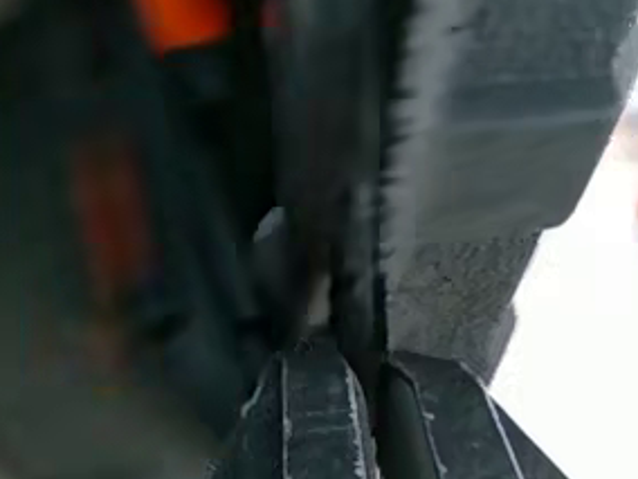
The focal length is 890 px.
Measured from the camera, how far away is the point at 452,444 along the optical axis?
7.8 centimetres

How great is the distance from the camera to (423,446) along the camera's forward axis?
7.8 cm

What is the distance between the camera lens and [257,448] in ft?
0.257

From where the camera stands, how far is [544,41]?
8.9 cm

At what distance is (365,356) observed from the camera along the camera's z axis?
0.348ft

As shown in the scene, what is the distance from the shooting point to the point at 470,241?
0.338ft

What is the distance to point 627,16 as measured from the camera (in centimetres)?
8.9

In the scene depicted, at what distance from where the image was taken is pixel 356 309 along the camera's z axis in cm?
10.4

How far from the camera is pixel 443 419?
82mm
